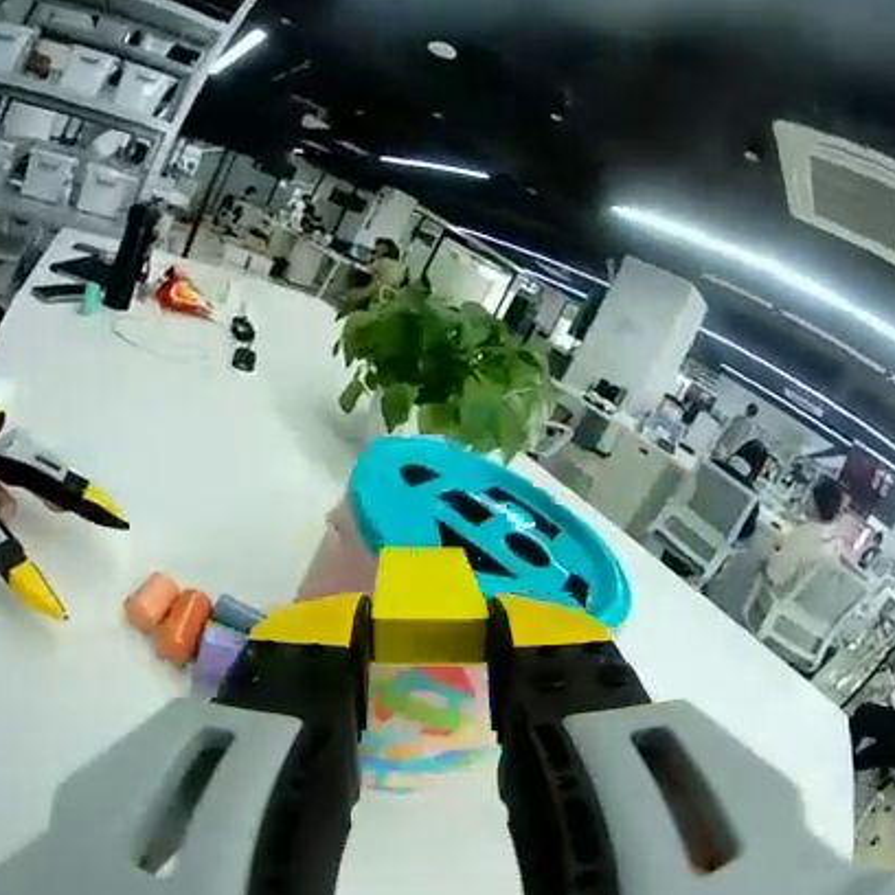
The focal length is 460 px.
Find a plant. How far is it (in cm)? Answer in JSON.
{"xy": [446, 360], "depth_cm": 66.2}
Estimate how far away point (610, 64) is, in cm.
201.3
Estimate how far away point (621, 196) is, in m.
3.67
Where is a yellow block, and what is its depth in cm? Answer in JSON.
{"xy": [431, 610], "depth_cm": 10.9}
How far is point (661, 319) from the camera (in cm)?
451.8
